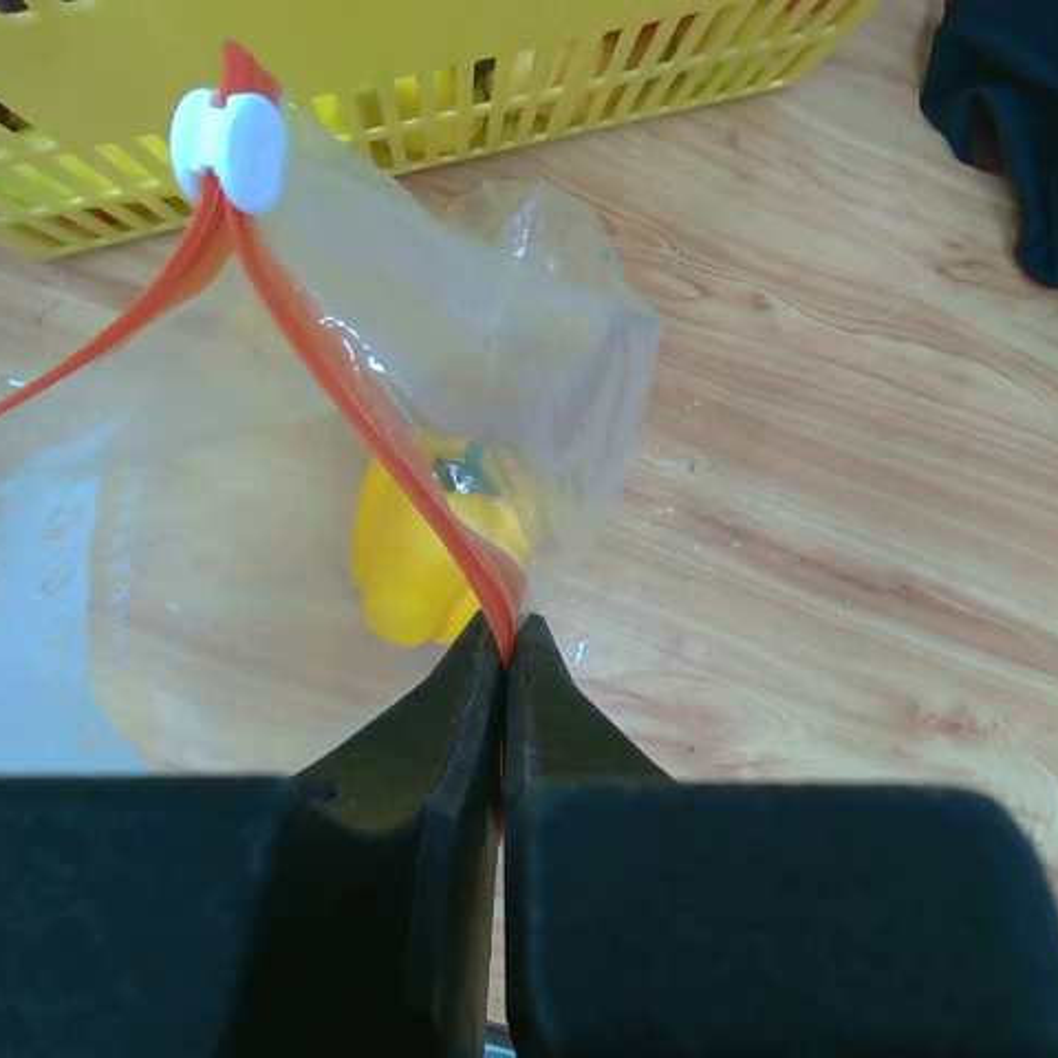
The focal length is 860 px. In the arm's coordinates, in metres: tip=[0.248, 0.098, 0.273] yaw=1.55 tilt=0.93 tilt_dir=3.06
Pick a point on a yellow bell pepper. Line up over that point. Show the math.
Yellow bell pepper: at (417, 600)
Going straight down, the gripper lands at: (482, 598)
Gap right in the image ≈ -0.026 m
Gap up in the image ≈ 0.001 m
Image right, in the arm's axes = (cos(yaw), sin(yaw)) = (cos(1.55), sin(1.55)) = (0.021, 1.000)
Image up, in the arm's axes = (-sin(yaw), cos(yaw)) = (-1.000, 0.021)
Move = gap right × image right + gap up × image up = -0.026 × (0.021, 1.000) + 0.001 × (-1.000, 0.021) = (-0.002, -0.026) m
Target = tip + move = (0.248, 0.098) + (-0.002, -0.026) = (0.246, 0.072) m
Length of the move = √((-0.002)² + (-0.026)²) = 0.026 m
Lined up already (within 0.02 m)? 0.026 ≥ 0.02, so no
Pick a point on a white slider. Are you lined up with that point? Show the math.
White slider: at (236, 142)
Going straight down, the gripper lands at: (482, 598)
Gap right in the image ≈ -0.037 m
Gap up in the image ≈ 0.066 m
Image right, in the arm's axes = (cos(yaw), sin(yaw)) = (cos(1.55), sin(1.55)) = (0.021, 1.000)
Image up, in the arm's axes = (-sin(yaw), cos(yaw)) = (-1.000, 0.021)
Move = gap right × image right + gap up × image up = -0.037 × (0.021, 1.000) + 0.066 × (-1.000, 0.021) = (-0.067, -0.036) m
Target = tip + move = (0.248, 0.098) + (-0.067, -0.036) = (0.181, 0.062) m
Length of the move = √((-0.067)² + (-0.036)²) = 0.076 m
Lined up (within 0.02 m)? 0.076 ≥ 0.02, so no
